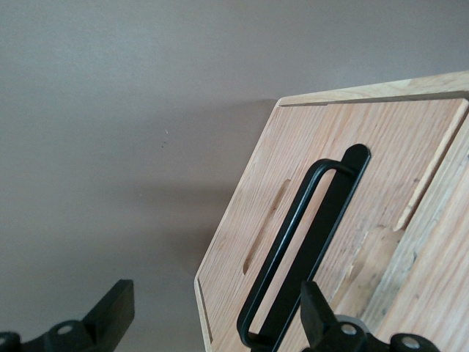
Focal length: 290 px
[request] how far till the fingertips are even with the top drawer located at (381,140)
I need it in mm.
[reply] 62 mm.
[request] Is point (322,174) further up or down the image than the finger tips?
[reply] Up.
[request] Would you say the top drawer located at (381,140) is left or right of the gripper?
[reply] Right.
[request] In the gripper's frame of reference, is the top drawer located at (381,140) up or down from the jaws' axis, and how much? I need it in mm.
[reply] Up by 73 mm.
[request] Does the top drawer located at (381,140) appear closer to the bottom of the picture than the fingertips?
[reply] No.
